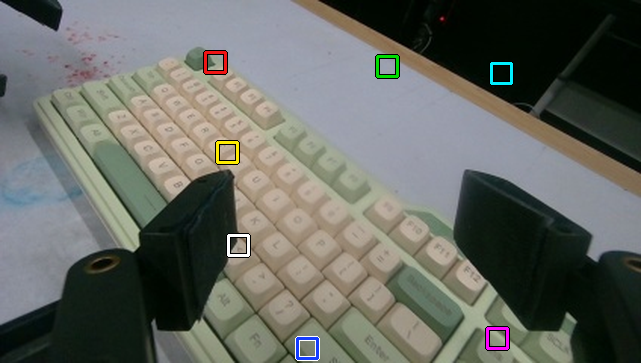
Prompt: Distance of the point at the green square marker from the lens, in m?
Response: 0.42 metres

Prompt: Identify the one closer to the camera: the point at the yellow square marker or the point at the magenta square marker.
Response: the point at the magenta square marker

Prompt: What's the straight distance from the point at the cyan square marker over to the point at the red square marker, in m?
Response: 1.57 metres

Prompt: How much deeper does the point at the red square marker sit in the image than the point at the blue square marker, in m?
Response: 0.15 metres

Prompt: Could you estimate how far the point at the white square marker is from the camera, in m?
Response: 0.17 metres

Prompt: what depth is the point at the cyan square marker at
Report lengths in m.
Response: 1.50 metres

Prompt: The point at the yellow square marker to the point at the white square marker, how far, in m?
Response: 0.07 metres

